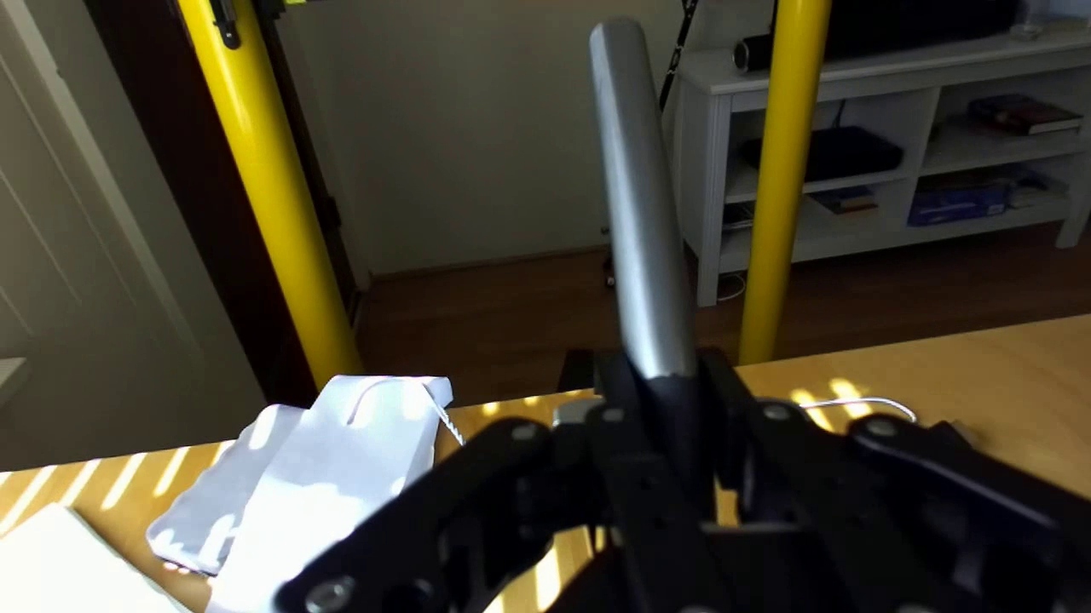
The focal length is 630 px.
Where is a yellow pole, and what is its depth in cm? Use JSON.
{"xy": [236, 69], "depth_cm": 60.5}
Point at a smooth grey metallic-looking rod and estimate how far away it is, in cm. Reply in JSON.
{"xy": [645, 237], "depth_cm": 15.7}
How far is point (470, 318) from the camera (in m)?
1.890
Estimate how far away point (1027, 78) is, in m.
1.864
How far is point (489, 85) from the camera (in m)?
1.782
